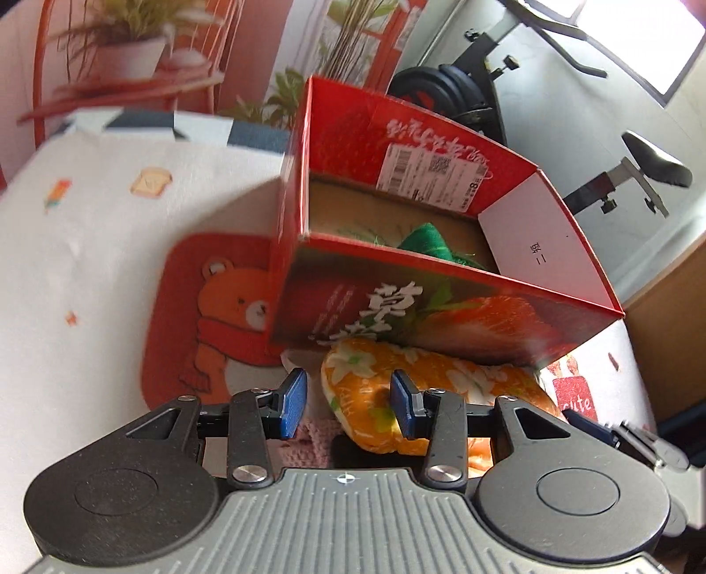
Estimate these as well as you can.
What's nearer the camera in this picture, the point at (x=595, y=143) or the point at (x=513, y=183)?
=> the point at (x=513, y=183)
Give me the depth of the point at (x=610, y=191). I need it in cm.
=> 67.8 centimeters
Find the distance between the point at (x=415, y=158) and the camera. I need it in cm.
=> 35.0 centimeters
